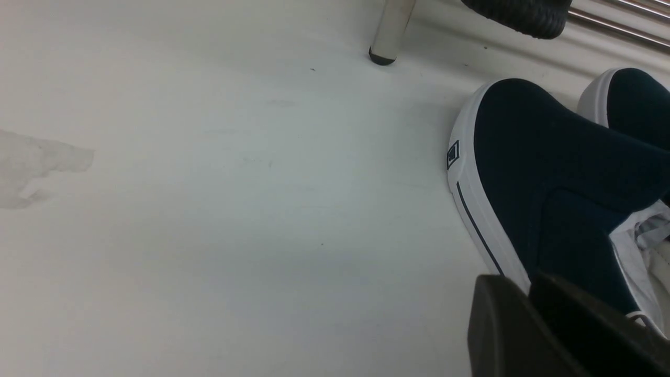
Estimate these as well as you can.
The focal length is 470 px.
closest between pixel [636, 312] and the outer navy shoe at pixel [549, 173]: pixel [636, 312]
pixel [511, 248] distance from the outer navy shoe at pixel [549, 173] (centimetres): 4
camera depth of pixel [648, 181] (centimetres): 22
